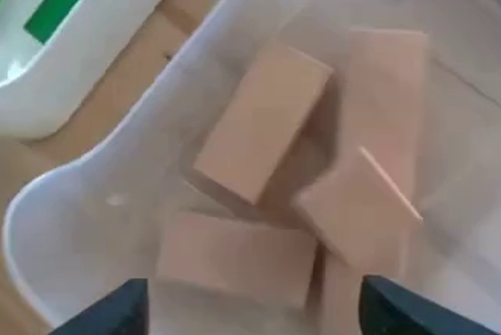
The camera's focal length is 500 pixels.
Input: Check this for me: is the tan wooden block at (361, 213) wider than 40 millimetres? Return JSON.
Output: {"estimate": false}
Input: answer left or right: which way must the tan wooden block at (361, 213) move to be horizontally centred in the image? Return JSON.
Output: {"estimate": "left"}
